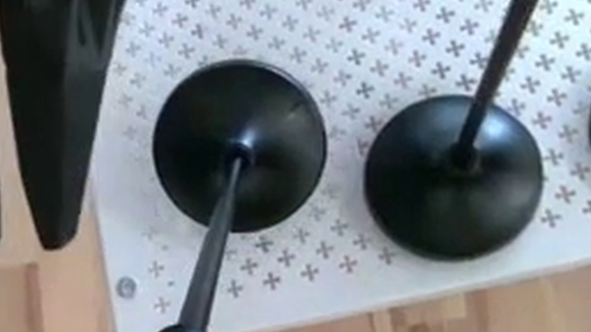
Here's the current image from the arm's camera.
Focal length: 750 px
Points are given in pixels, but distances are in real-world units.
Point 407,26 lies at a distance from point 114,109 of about 0.135 m.
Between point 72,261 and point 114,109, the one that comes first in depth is point 114,109.
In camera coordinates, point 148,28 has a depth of 0.357 m.
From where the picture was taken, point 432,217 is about 0.305 m away.
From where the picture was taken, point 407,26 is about 0.348 m away.
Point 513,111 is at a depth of 0.333 m.
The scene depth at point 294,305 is 0.313 m.
